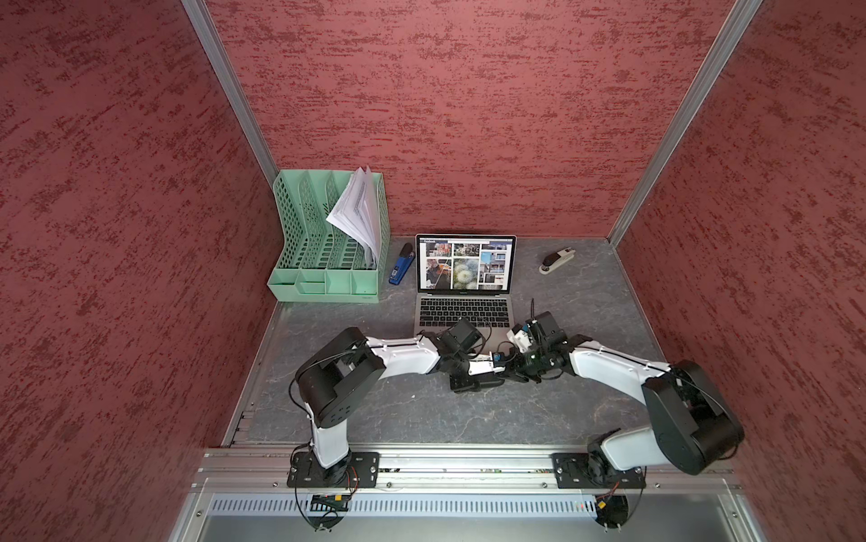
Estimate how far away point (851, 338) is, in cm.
54.1
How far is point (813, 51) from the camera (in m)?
0.60
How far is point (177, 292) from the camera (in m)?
0.69
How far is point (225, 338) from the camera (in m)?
0.84
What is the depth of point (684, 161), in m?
0.92
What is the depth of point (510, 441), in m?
0.80
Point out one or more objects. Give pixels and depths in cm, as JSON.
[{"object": "black wireless mouse", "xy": [459, 382], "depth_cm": 80.4}, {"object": "beige black stapler", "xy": [550, 262], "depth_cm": 110.6}, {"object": "green plastic file organizer", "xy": [324, 268], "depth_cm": 102.4}, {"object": "blue stapler", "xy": [406, 256], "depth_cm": 113.1}, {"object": "silver open laptop", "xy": [459, 277], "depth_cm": 103.7}, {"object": "white paper stack", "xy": [357, 210], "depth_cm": 89.4}]
